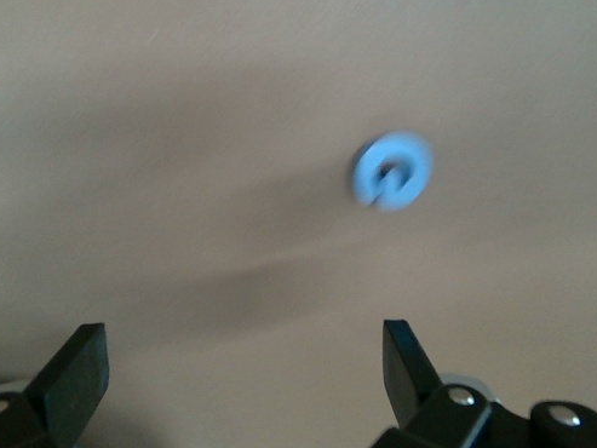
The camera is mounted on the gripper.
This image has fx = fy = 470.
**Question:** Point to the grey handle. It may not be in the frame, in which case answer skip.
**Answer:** skip

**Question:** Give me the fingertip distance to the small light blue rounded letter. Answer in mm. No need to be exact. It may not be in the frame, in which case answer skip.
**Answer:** 94mm

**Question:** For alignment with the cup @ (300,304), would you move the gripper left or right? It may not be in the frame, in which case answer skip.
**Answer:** skip

